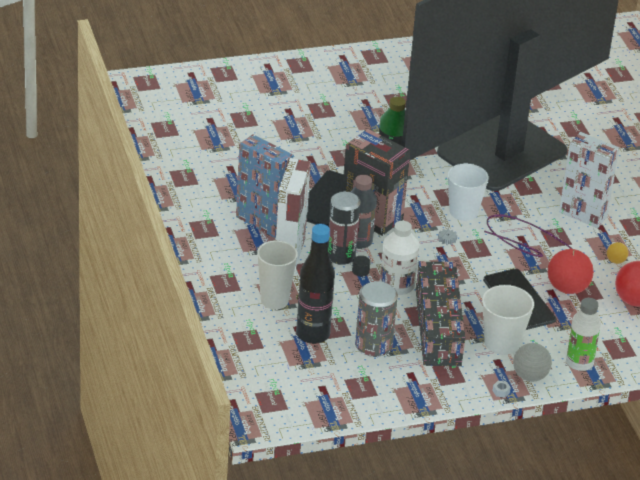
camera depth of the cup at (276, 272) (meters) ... 4.08
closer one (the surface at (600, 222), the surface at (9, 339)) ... surface at (600, 222)
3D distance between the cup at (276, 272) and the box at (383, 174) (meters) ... 0.31
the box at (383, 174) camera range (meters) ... 4.24
